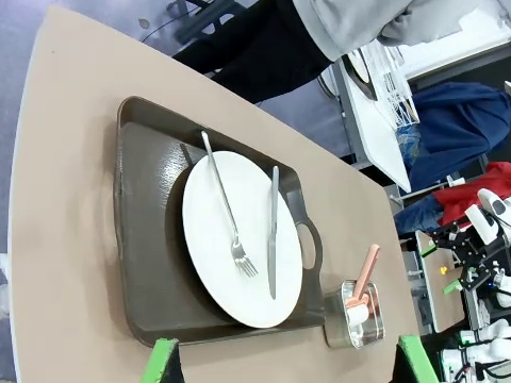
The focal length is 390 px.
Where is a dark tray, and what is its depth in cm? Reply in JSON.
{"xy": [167, 300], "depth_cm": 41.1}
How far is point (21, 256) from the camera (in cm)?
28.5
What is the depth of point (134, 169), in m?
0.418
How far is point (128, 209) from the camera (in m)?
0.399
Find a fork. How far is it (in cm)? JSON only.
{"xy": [243, 261], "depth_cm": 52.1}
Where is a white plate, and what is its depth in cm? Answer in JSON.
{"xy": [240, 295], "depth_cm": 50.1}
